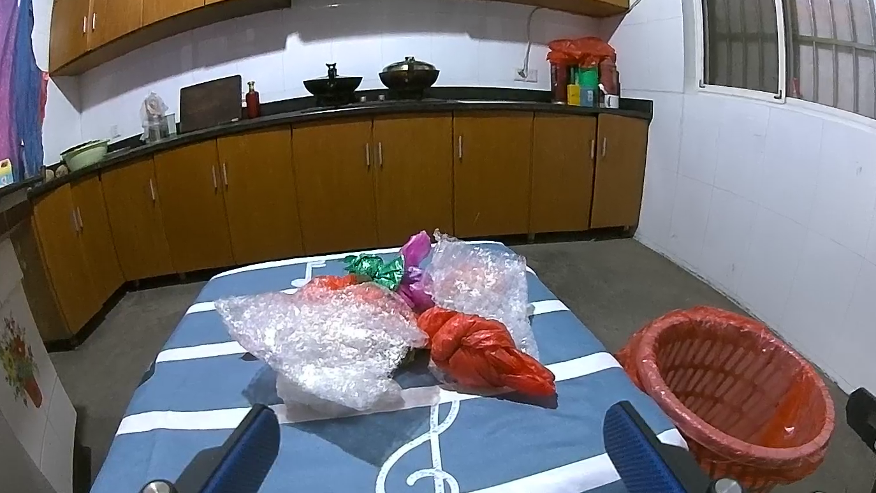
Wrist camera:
So how far is the table seen at (332, 483) from the knotted red plastic bag seen at (484, 355)?
=> 17.4 centimeters.
So how far is the crumpled bubble wrap seen at (325, 343) from the purple scrap seen at (415, 253)?
=> 18.6 centimeters.
Measured side to side, is the knotted red plastic bag seen at (484, 355) larger than 3 centimeters? Return a boolean.
=> True
closer one? the crumpled bubble wrap seen at (325, 343) / the purple scrap seen at (415, 253)
=> The crumpled bubble wrap.
What's the z-distance of the green foil scrap seen at (377, 269) from the camera?
=> 45.0 centimeters.
